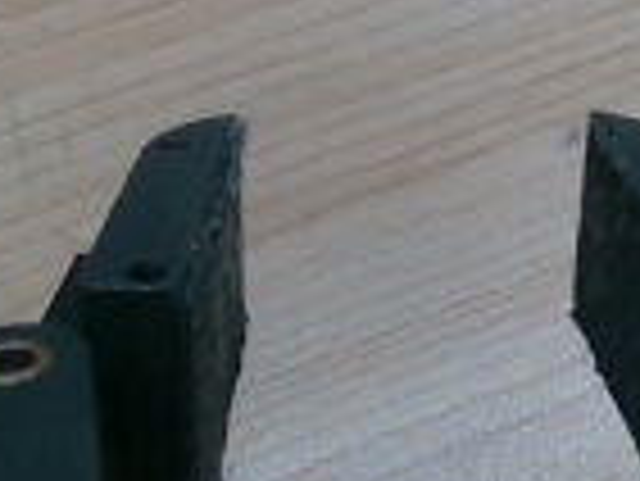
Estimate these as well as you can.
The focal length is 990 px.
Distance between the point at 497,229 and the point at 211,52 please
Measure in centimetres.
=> 7.1
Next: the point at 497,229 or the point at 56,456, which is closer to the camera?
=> point at 56,456
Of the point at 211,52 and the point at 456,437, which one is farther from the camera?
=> point at 211,52
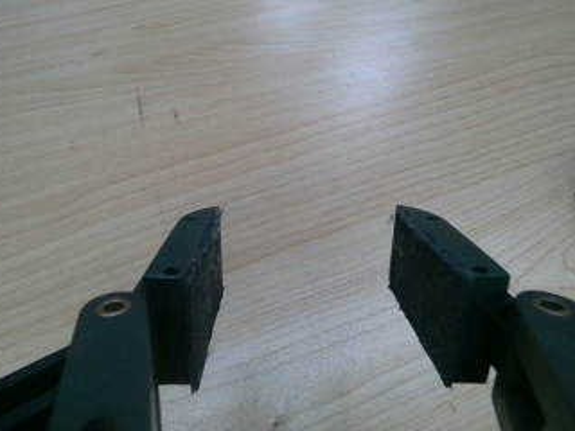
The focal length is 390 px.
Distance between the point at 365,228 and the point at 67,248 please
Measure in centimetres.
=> 14.5
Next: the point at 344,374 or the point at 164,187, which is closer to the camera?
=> point at 344,374
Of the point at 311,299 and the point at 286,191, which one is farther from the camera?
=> point at 286,191
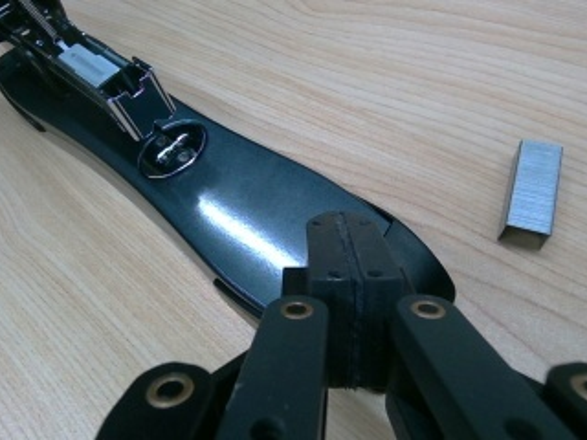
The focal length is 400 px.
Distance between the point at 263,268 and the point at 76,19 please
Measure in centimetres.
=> 22.6
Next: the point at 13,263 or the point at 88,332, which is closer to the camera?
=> point at 88,332
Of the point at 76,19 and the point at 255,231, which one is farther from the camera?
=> point at 76,19
